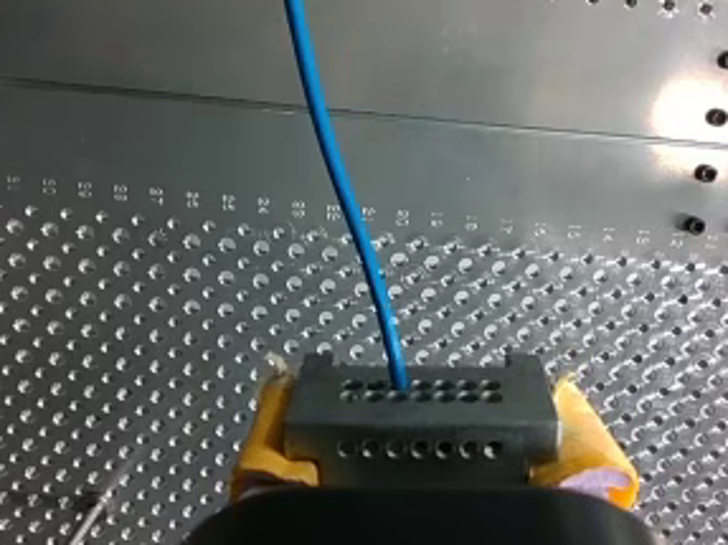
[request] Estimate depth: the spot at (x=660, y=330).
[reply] 45.0 centimetres.
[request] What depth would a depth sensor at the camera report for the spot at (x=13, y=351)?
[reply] 47.3 centimetres.
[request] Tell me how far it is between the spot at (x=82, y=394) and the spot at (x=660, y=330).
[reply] 35.5 centimetres.
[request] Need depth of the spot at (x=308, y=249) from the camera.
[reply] 44.7 centimetres.
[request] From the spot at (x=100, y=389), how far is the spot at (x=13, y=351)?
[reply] 5.4 centimetres.
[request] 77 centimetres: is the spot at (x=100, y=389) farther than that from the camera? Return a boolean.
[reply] False
